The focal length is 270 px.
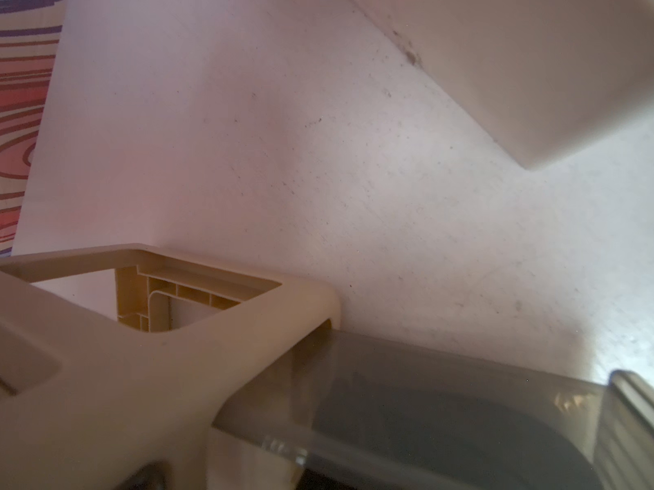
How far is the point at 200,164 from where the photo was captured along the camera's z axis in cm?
17.7

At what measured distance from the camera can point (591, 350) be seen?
9.5 centimetres

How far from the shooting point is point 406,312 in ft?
0.412

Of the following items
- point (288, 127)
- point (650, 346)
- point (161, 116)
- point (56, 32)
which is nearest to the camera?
point (650, 346)

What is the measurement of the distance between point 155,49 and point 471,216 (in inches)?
8.52

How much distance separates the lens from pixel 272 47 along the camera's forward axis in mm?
144

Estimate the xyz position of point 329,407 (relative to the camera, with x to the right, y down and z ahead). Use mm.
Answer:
(1, 41, 76)

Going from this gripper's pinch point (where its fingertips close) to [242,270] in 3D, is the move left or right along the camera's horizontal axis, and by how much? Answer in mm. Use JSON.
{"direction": "left", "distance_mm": 53}

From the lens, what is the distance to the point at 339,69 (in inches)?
5.02

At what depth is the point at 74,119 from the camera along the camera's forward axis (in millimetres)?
239

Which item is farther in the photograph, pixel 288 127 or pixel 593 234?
pixel 288 127

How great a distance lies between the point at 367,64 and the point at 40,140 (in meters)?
0.315

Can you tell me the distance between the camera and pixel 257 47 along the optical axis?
0.148 meters

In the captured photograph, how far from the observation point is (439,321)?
11.9 cm

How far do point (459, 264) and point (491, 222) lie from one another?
20 mm

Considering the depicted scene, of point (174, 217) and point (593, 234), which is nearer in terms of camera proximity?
point (593, 234)

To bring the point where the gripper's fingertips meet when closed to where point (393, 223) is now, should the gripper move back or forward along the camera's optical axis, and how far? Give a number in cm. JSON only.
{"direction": "forward", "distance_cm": 2.8}

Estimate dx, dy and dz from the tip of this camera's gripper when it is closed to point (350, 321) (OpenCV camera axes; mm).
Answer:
(5, -13, 44)

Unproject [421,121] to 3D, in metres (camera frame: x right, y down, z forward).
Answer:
(0.040, -0.049, 0.113)

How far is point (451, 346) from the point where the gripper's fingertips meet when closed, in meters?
0.054

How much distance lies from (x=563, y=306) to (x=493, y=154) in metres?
0.060

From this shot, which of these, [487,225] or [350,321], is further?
[350,321]

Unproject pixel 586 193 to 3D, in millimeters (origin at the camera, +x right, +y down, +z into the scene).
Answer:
(92, -17, 90)

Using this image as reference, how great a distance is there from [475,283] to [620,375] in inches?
2.05

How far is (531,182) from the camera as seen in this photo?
0.097m

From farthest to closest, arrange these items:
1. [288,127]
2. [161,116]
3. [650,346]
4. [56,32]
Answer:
[56,32]
[161,116]
[288,127]
[650,346]

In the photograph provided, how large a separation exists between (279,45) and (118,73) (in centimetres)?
14.2
